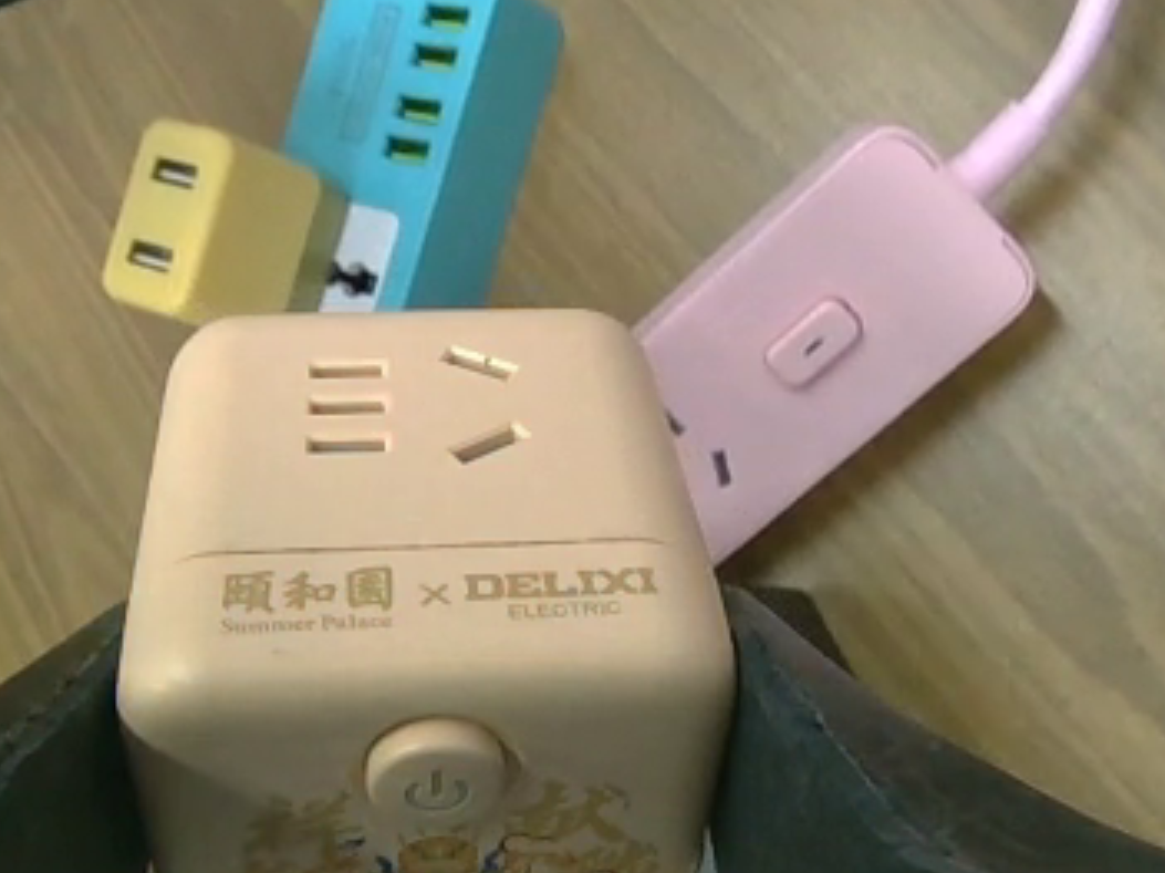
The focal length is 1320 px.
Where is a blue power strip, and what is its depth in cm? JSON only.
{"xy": [429, 71], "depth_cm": 29.6}
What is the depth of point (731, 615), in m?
0.135
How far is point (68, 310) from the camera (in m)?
0.392
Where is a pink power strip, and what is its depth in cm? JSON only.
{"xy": [871, 277], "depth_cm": 23.8}
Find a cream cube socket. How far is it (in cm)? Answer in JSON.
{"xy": [429, 675], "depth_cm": 11.3}
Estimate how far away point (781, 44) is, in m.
0.286
